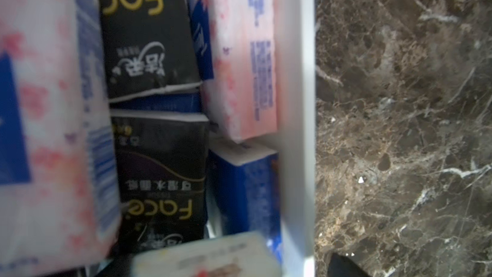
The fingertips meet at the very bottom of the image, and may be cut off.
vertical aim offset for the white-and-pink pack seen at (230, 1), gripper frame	Up: 101 mm
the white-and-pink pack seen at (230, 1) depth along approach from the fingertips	29 mm
